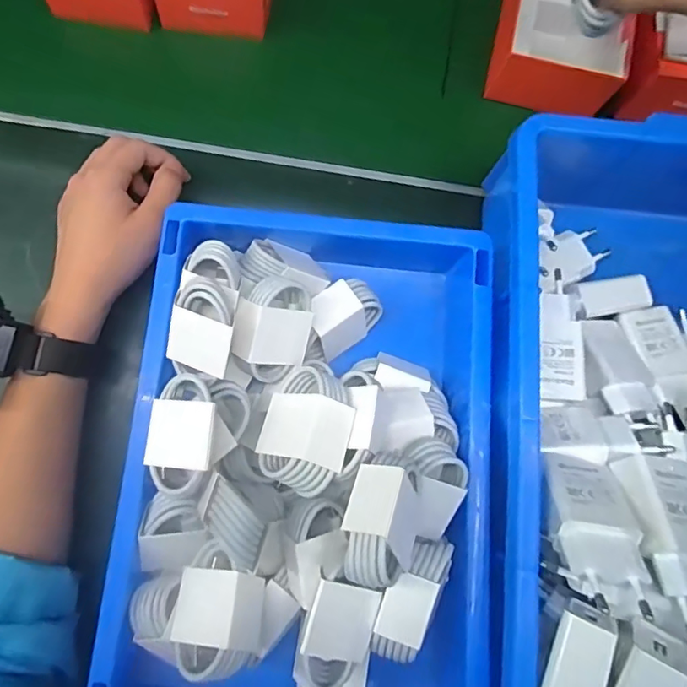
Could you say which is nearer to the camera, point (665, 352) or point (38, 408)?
point (38, 408)

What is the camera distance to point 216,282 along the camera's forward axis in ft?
1.007

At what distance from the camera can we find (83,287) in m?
0.330

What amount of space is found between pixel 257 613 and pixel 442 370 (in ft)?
0.622

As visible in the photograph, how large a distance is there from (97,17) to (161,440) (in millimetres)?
362

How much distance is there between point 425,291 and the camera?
15.55 inches

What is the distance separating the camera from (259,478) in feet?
1.085

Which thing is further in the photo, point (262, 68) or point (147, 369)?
point (262, 68)

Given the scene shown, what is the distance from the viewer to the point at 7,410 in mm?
312

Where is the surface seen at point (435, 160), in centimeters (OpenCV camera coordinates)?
(9.2, -19.4, 55.9)

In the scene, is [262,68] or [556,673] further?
[262,68]

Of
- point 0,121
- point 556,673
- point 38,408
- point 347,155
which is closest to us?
point 556,673

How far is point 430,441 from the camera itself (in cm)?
32.9

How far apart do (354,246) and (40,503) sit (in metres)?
0.267

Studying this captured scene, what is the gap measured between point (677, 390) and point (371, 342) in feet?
0.642

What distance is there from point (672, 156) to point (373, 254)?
0.633ft

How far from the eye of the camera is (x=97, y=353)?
35.7 cm

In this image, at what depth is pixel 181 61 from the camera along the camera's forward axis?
0.471 metres

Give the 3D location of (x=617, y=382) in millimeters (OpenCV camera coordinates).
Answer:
(169, 21, 371)

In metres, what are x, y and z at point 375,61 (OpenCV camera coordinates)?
(0.030, -0.286, 0.521)

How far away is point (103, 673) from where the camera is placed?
0.954 ft

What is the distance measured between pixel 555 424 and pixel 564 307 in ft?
0.231

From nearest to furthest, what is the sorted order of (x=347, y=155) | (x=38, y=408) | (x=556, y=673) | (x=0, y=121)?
(x=556, y=673) → (x=38, y=408) → (x=0, y=121) → (x=347, y=155)
